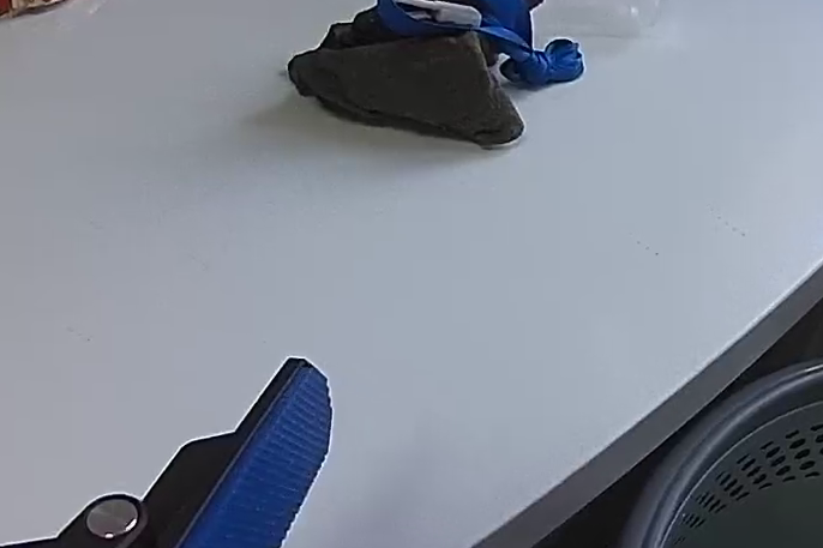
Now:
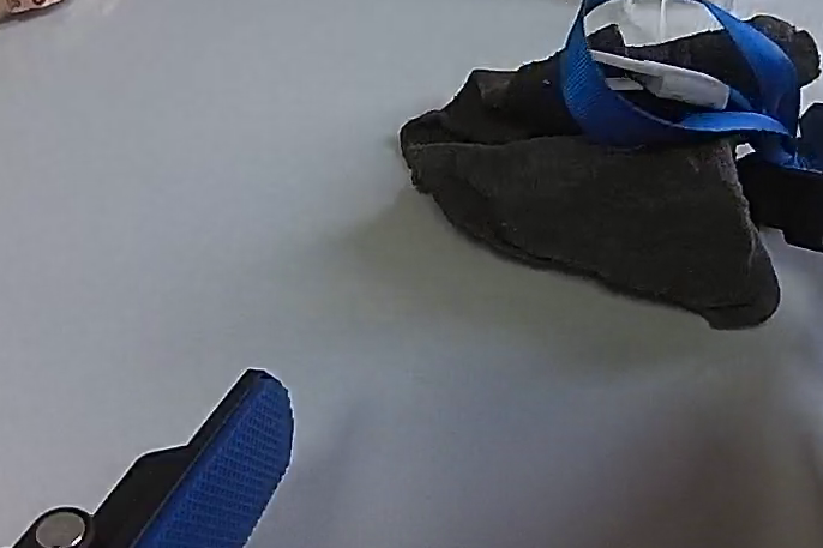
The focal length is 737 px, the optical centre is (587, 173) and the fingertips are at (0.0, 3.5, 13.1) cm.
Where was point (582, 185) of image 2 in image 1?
[388, 58]
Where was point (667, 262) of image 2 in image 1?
[443, 101]
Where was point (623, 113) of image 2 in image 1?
[415, 24]
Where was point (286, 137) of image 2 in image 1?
[219, 72]
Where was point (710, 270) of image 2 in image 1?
[469, 104]
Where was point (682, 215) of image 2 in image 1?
[446, 69]
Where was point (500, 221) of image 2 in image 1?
[345, 89]
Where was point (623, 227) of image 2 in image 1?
[414, 82]
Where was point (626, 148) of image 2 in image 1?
[414, 38]
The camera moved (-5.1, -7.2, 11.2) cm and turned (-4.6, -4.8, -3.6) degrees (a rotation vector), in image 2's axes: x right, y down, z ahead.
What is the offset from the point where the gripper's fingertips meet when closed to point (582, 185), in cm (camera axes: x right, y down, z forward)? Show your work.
Same point in image 1: (388, 58)
Lens distortion: small
Without the rotation = (388, 58) rotated by (4.6, 4.8, 3.6) degrees = (460, -11)
Parallax in y = -11 - 185 = -196 px
Pixels from centre = -11 - 173 = -184 px
Depth = (focal length · move down - pixels from centre · move ahead) / parallax = (737 · (-7.2) - (-184) · 11.2) / (-196) = (-5306.4 - (-2060.8)) / (-196) = -3245.6 / (-196) = 16.6 cm
Right of the camera = (x - centre x) · depth / focal length = (582 - 587) · 16.6 / 737 = -0.1 cm
Down from the camera = (y - centre y) · depth / focal length = (185 - 173) · 16.6 / 737 = 0.3 cm
From the fingertips = (right, down, depth) - fingertips = (-0.1, 0.3, 16.6) - (0.0, 3.5, 13.1) = (-0.1, -3.2, 3.5) cm
If I closed now, would that point be between the fingertips? no
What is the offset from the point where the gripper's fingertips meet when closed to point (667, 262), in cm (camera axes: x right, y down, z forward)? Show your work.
Same point in image 1: (443, 101)
Lens distortion: small
Without the rotation = (443, 101) rotated by (4.6, 4.8, 3.6) degrees = (512, 35)
Parallax in y = 35 - 262 = -227 px
Pixels from centre = 35 - 173 = -138 px
Depth = (focal length · move down - pixels from centre · move ahead) / parallax = (737 · (-7.2) - (-138) · 11.2) / (-227) = (-5306.4 - (-1545.6)) / (-227) = -3760.8 / (-227) = 16.6 cm
Right of the camera = (x - centre x) · depth / focal length = (667 - 587) · 16.6 / 737 = 1.8 cm
Down from the camera = (y - centre y) · depth / focal length = (262 - 173) · 16.6 / 737 = 2.0 cm
From the fingertips = (right, down, depth) - fingertips = (1.8, 2.0, 16.6) - (0.0, 3.5, 13.1) = (1.8, -1.5, 3.5) cm
If I closed now, would that point be between the fingertips? no
